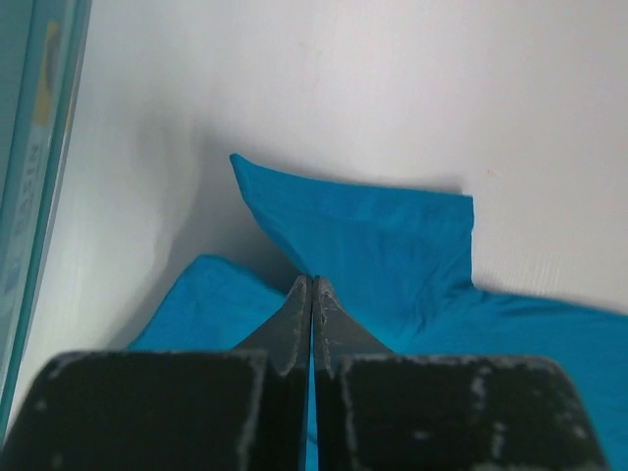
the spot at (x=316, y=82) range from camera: 9 in
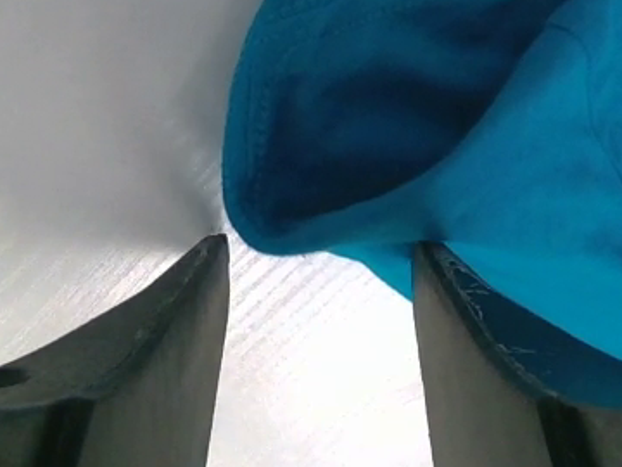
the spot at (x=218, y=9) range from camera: 5 in
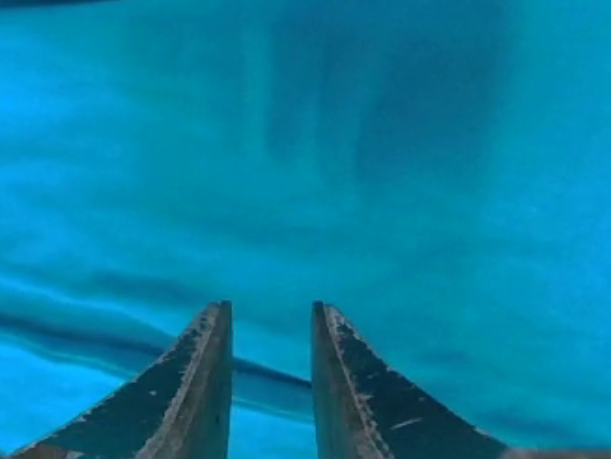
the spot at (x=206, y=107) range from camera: 6 in
